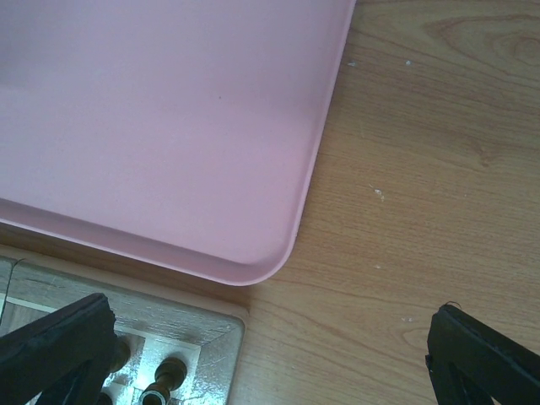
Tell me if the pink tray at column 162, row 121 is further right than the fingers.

Nope.

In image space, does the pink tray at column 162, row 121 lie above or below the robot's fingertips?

Above.

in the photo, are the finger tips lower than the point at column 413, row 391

Nope.

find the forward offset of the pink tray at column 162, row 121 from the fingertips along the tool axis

144 mm.

